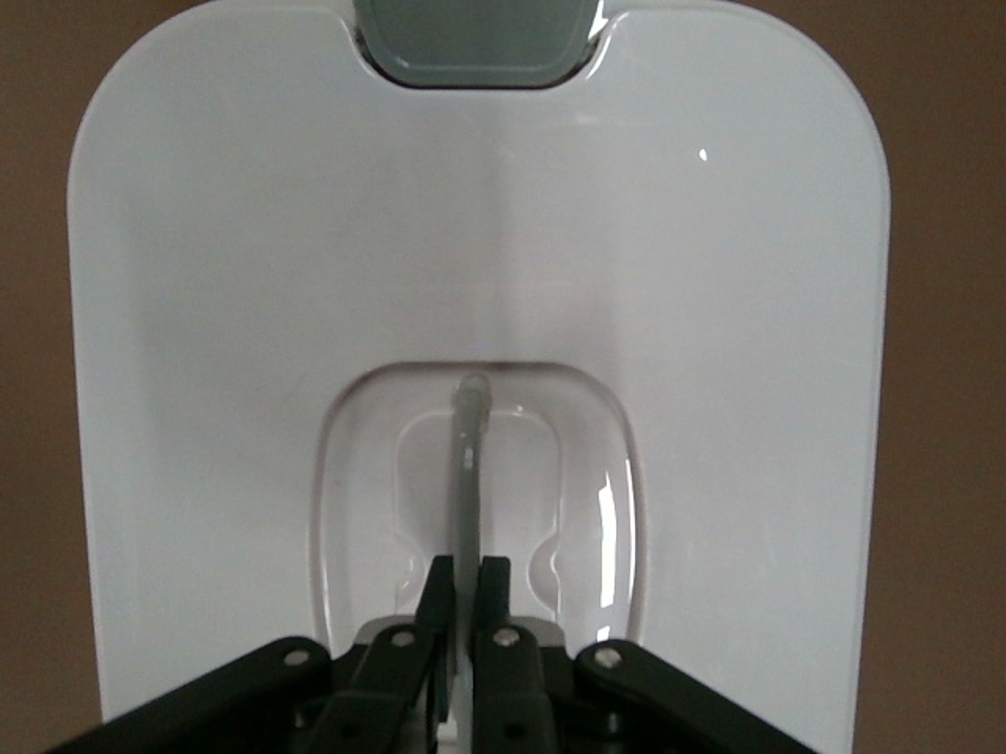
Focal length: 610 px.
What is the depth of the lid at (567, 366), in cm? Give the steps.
Physical size ≈ 23.7 cm
Edges: (76, 341), (879, 382)
Size in the image = sqrt((879 - 76)^2 + (382 - 341)^2) = 804 px
Distance = focal length * physical size / size in the image = 610 * 23.7 / 804 = 18.0 cm
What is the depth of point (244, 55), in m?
0.165
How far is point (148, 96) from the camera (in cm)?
16.7
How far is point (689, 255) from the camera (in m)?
0.173
